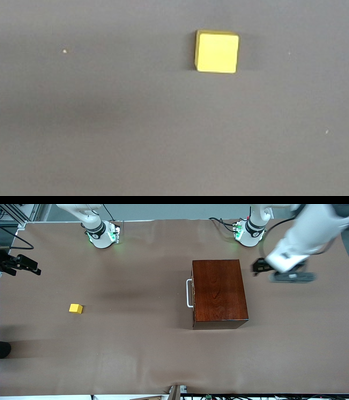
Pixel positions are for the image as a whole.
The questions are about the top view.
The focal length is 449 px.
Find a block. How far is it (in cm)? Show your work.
Location: (217, 51)
Edge pixels: (194, 50), (239, 53)
Apparent span = √((239 - 194)² + (53 - 50)²) = 45 px
Real span ≈ 5.7 cm
Distance from the camera = focal length × real span / apparent span = 449 × 5.7 / 45 = 56.9 cm
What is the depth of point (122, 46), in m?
0.622
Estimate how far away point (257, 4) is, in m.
0.605
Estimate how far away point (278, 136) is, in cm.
64.0
